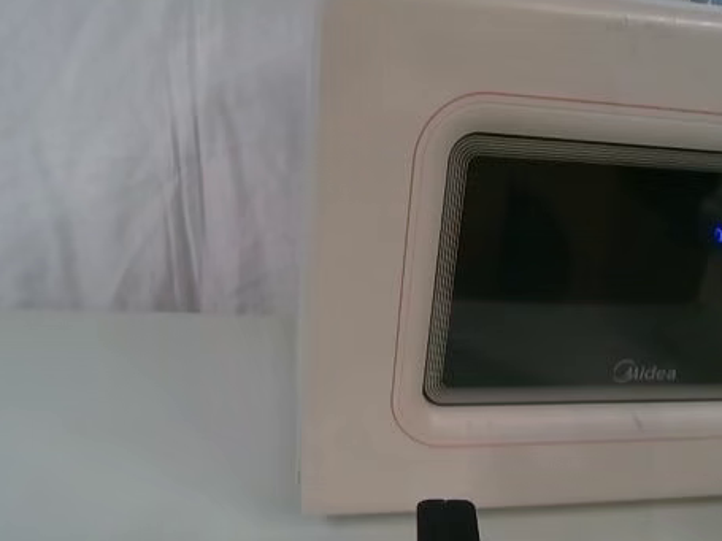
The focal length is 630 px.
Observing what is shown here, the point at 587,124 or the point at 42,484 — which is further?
the point at 42,484

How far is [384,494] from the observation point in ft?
0.990

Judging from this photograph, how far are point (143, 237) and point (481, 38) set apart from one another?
1.511 ft

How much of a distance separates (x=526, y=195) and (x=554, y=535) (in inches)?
7.00

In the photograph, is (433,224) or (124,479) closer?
(433,224)

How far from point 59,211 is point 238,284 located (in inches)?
6.89

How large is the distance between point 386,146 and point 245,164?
0.383 m

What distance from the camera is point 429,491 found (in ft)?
0.996

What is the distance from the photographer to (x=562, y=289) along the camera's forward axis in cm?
28.2

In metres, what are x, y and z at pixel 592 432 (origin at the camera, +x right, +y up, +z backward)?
(0.115, -0.081, -0.303)

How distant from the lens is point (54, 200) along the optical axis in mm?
601

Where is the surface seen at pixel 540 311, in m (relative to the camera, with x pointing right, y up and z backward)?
(0.083, -0.019, -0.285)

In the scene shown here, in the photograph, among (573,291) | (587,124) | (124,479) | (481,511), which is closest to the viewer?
(587,124)

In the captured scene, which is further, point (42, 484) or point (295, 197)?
point (295, 197)

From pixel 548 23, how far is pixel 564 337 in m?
0.139

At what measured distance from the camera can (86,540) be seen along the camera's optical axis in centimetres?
31.1

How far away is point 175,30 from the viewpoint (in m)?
0.571

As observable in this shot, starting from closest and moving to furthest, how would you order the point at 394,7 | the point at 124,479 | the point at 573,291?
the point at 394,7 → the point at 573,291 → the point at 124,479

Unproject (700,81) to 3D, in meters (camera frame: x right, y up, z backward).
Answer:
(0.137, 0.077, -0.247)

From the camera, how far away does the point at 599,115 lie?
0.813 ft

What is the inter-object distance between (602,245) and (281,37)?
1.319 feet

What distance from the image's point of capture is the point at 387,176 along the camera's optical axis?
248mm

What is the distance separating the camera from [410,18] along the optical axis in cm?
22.8
